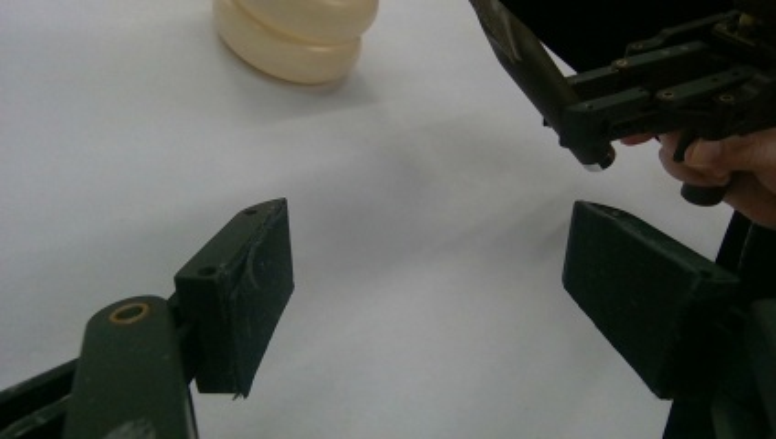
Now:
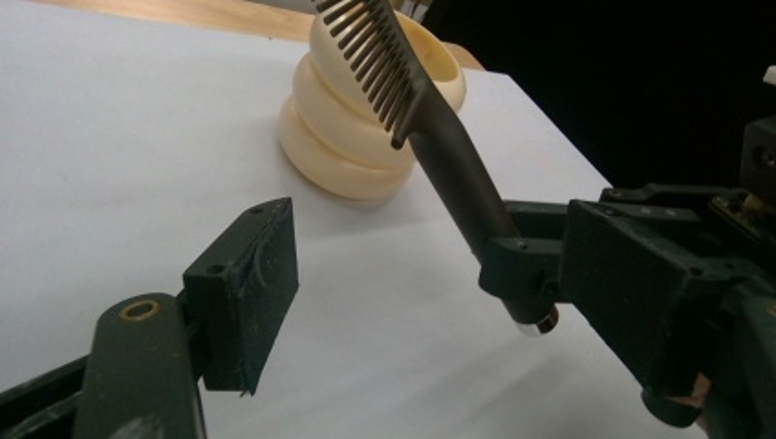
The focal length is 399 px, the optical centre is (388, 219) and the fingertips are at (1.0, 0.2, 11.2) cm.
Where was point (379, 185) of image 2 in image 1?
[338, 63]
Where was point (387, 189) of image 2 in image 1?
[345, 66]
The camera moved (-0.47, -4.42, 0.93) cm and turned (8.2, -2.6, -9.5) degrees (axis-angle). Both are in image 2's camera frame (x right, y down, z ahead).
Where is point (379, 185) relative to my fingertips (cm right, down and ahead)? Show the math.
Same point in image 1: (338, 63)
Lens distortion: small
Corrected for the turn = (338, 63) rotated by (-8.2, 2.6, 9.5) degrees = (379, 122)
Parallax in y = 122 - 185 = -63 px
Pixels from centre = 122 - 219 = -97 px
Depth = (focal length * move down - pixels from centre * move ahead) / parallax = (399 * (-4.42) - (-97) * 0.93) / (-63) = (-1763.58 - (-90.21)) / (-63) = -1673.37 / (-63) = 26.6 cm
Right of the camera = (x - centre x) * depth / focal length = (379 - 388) * 26.6 / 399 = -0.6 cm
Down from the camera = (y - centre y) * depth / focal length = (185 - 219) * 26.6 / 399 = -2.3 cm
From the fingertips = (right, down, depth) - fingertips = (-0.6, -2.3, 26.6) - (1.0, 0.2, 11.2) = (-1.6, -2.5, 15.4) cm
If I closed now, would that point be between the fingertips? no
